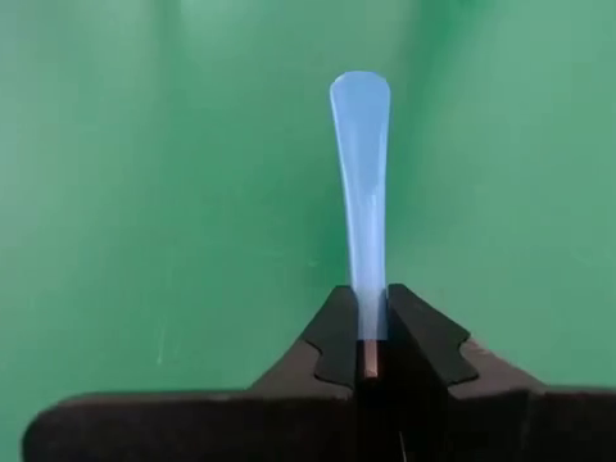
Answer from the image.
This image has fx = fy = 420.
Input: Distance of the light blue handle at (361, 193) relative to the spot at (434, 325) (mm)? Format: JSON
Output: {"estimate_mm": 50}
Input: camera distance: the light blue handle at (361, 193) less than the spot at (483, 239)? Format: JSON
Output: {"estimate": true}
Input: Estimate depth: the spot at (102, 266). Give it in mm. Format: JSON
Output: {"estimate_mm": 191}
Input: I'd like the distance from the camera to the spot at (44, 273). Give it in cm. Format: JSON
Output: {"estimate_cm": 18.8}
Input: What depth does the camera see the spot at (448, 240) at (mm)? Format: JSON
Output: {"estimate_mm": 204}
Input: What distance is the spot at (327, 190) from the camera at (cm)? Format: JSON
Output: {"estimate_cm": 21.8}
